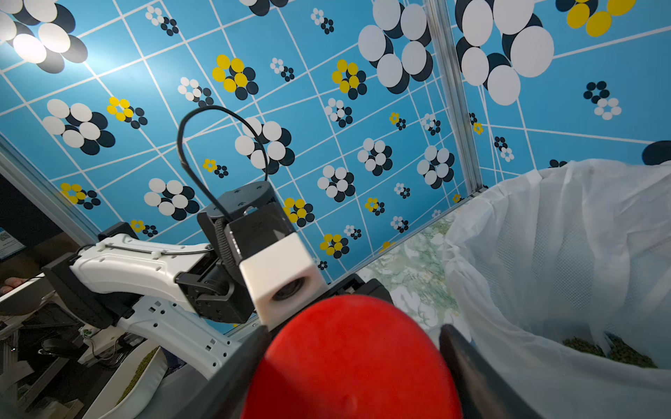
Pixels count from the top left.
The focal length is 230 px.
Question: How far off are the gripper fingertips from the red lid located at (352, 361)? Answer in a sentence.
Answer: The distance from the fingertips to the red lid located at (352, 361) is 2.5 centimetres.

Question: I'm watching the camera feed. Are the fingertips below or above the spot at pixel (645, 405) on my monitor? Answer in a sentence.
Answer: The fingertips appear above the spot at pixel (645, 405) in the picture.

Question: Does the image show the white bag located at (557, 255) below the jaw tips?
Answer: No.

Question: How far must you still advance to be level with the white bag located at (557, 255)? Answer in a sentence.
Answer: Moving straight along its axis, the tool tip reaches the level of the white bag located at (557, 255) after 20.3 centimetres.

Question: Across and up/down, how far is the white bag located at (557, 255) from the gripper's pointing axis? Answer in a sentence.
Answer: The sideways and vertical offset from the gripper's axis to the white bag located at (557, 255) is 29.0 centimetres to the right and 11.7 centimetres down.

